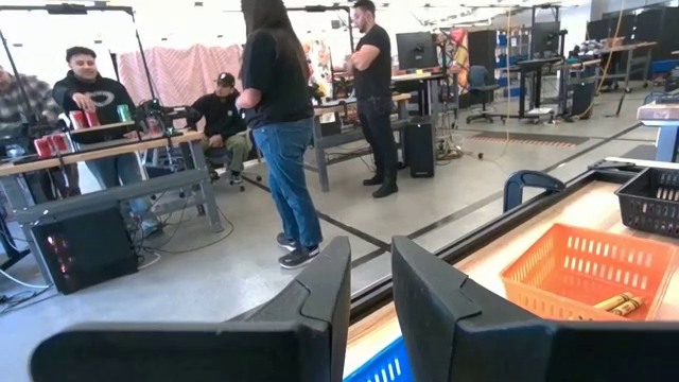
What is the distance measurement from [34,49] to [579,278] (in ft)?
12.432

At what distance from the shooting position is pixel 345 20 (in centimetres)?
427.3

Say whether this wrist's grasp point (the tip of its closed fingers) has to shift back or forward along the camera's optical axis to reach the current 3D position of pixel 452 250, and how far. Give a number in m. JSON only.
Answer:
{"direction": "forward", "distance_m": 0.359}

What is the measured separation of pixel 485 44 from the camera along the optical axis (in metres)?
4.419

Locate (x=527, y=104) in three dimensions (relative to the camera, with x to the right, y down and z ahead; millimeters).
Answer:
(2774, -1334, 5099)

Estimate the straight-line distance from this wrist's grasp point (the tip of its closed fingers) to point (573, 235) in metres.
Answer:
0.389

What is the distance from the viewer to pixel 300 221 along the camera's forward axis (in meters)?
1.981

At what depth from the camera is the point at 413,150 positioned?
136.23 inches

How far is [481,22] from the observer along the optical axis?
174.29 inches

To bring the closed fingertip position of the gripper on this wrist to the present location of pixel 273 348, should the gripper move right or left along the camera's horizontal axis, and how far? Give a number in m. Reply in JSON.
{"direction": "left", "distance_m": 0.017}

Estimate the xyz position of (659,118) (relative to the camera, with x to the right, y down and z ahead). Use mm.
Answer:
(1198, -285, 1285)

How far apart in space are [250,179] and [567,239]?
3993mm

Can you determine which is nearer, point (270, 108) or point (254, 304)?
point (270, 108)

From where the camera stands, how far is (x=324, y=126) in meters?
3.475

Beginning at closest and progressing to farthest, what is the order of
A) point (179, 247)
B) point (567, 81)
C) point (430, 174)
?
point (179, 247) < point (430, 174) < point (567, 81)

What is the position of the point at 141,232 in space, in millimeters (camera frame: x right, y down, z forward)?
(-1676, 327, 2852)

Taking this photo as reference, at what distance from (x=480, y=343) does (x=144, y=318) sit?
220.6 centimetres

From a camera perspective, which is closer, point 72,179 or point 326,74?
point 72,179

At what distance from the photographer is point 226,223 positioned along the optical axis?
300.4cm

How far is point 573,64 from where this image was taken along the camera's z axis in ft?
14.605

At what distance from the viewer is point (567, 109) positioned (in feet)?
16.096

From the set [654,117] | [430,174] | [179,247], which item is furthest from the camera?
[430,174]

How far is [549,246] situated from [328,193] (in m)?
3.020

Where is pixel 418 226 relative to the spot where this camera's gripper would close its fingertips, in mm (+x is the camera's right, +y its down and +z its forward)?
(538, 216, 2360)

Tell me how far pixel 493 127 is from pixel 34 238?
205.76 inches

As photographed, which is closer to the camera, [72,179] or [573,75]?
[72,179]

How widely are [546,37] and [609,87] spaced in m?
1.851
